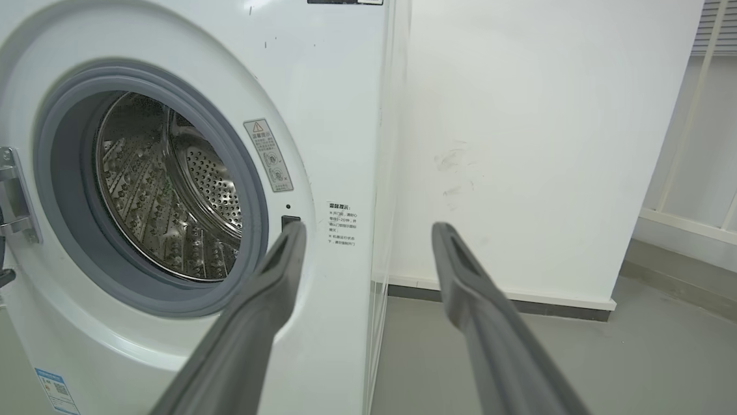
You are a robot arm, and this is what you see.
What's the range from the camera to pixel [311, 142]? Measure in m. Pixel [311, 142] sits about 0.326 m away.
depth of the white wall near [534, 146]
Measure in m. That's 0.891 m.
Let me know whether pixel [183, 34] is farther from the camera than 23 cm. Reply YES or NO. YES
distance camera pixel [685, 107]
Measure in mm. About 1173 mm.
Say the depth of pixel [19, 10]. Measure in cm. Roughly 33.4 cm.
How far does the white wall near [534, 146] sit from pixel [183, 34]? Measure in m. Around 0.859 m, point to point.
